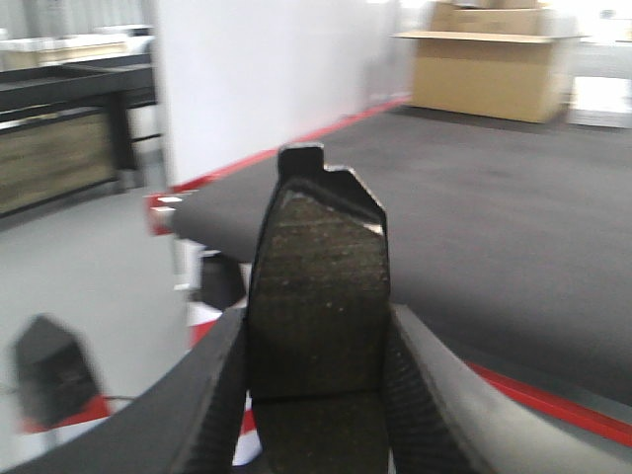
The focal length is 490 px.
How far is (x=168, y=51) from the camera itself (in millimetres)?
1105

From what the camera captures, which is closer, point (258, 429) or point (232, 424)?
point (232, 424)

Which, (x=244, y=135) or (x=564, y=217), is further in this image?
(x=244, y=135)

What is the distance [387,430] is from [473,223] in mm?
800

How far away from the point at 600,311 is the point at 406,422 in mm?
651

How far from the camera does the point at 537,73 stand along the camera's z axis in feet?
4.563

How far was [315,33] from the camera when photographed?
1.364 metres

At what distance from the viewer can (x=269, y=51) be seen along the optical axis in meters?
1.282

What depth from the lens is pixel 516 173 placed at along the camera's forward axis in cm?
108.3

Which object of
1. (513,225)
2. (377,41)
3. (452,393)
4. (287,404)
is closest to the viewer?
(452,393)

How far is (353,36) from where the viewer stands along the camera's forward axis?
1490 millimetres

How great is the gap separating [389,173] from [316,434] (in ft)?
3.309

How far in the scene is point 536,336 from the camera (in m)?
0.630

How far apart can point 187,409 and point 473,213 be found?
2.905 ft

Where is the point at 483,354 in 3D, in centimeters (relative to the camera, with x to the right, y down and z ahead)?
(23.2, 18.3, 68.0)

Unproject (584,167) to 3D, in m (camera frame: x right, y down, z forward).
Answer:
(0.602, -0.120, 1.108)

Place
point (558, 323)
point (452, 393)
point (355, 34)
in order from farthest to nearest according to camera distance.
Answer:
point (355, 34) → point (558, 323) → point (452, 393)

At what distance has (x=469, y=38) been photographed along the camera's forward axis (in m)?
1.383

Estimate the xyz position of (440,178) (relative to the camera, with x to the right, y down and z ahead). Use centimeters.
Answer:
(27.4, -9.3, 106.8)

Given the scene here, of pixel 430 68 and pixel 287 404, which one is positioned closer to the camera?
pixel 287 404

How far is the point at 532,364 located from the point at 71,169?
2.635 metres

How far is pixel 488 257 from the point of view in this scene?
760mm

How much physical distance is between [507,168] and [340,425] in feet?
3.587
